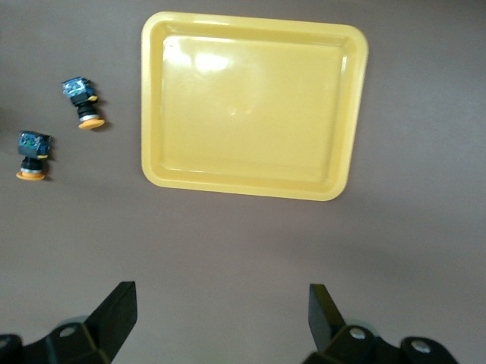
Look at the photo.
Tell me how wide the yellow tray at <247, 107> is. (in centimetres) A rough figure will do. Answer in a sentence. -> The width across the yellow tray at <247, 107> works out to 34 cm.
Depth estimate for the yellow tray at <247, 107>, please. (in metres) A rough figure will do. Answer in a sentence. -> From where the picture was taken, the yellow tray at <247, 107> is about 0.48 m away.
